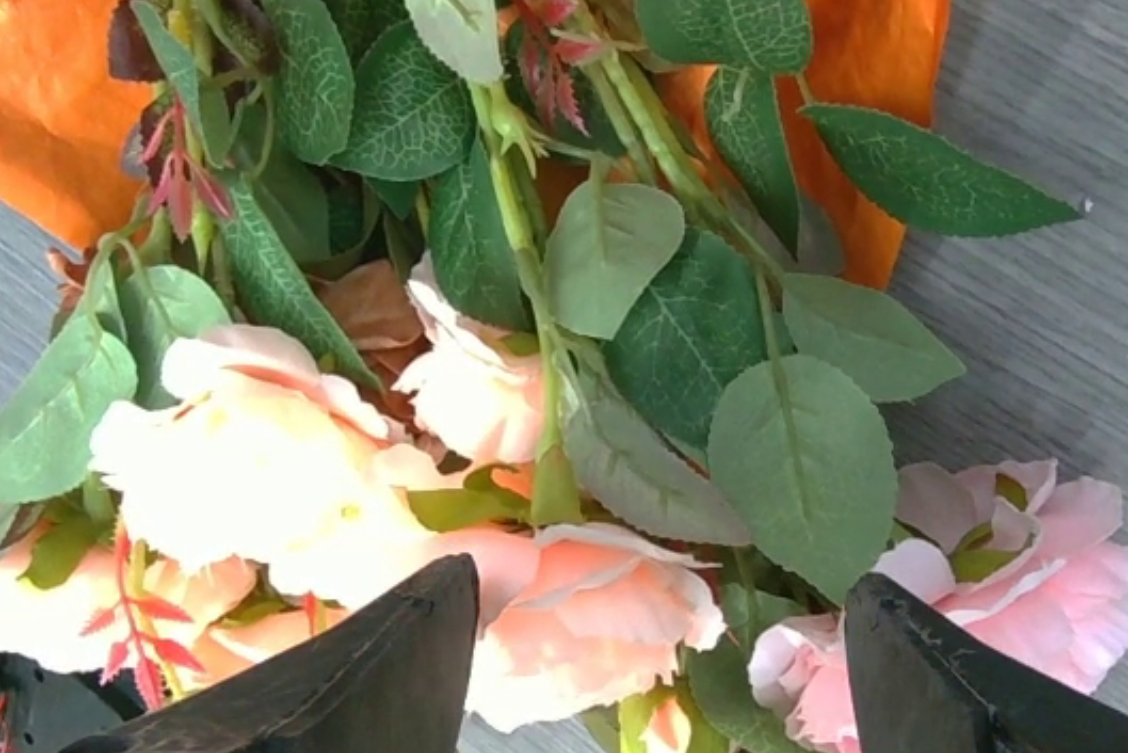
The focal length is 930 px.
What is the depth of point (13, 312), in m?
0.333
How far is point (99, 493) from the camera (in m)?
0.229
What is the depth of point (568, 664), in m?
0.159
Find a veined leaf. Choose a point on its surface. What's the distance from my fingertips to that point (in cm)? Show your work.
Where the fingertips would meet: at (655, 583), depth ~ 14.9 cm
Veined leaf: at (917, 175), depth ~ 16.3 cm
Ahead = object depth - fingertip depth = 16.3 - 14.9 = 1.4 cm
Right of the fingertips ~ 4.6 cm
Down from the fingertips ~ -7.0 cm
Total distance = sqrt(ahead**2 + right**2 + down**2) = sqrt(1.4**2 + 4.6**2 + (-7.0)**2) = 8.5 cm
